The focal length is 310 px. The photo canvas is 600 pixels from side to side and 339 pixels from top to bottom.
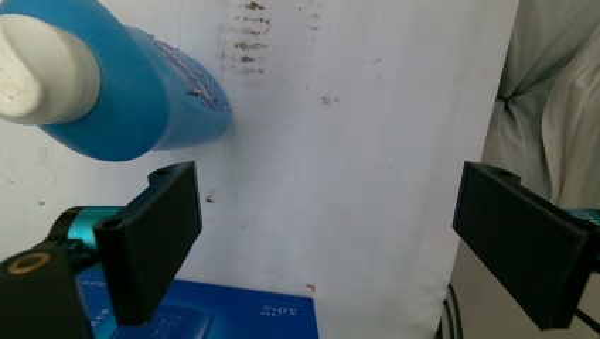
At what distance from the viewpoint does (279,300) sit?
0.990ft

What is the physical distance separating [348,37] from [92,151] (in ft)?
0.748

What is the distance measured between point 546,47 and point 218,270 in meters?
0.485

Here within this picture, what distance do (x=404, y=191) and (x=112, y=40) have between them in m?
0.264

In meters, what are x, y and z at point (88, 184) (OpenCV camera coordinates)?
(-0.197, 0.014, 0.284)

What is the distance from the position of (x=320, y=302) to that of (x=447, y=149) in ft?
0.659

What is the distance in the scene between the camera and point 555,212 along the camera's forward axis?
0.071 metres

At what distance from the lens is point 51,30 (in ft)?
0.294

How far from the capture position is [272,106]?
281 millimetres

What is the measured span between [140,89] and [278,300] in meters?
0.246

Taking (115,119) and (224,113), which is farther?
(224,113)

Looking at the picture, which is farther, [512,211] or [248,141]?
[248,141]

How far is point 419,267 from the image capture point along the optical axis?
31.7 cm

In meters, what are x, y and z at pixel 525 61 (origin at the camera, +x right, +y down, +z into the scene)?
(0.300, -0.145, 0.406)

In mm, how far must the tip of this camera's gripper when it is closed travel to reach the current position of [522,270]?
62

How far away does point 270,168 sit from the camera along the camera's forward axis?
291 mm

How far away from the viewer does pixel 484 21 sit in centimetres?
27.8

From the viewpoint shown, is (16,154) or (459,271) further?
(459,271)

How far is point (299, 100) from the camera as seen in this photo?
282 millimetres

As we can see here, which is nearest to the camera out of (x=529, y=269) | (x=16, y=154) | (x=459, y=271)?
(x=529, y=269)

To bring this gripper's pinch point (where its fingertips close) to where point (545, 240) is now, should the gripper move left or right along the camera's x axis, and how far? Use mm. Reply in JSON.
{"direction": "right", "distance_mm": 48}

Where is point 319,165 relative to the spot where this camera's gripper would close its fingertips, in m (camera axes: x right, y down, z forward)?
(0.008, -0.011, 0.179)

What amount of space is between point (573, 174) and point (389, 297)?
0.287 meters

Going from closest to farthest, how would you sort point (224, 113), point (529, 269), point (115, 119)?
point (529, 269) < point (115, 119) < point (224, 113)

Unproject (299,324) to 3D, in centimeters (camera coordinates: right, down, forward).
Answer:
(-0.1, 13.7, 27.2)

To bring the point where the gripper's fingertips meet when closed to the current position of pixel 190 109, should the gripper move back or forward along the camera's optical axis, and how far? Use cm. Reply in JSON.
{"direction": "forward", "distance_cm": 5.7}

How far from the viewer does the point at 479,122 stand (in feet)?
0.962
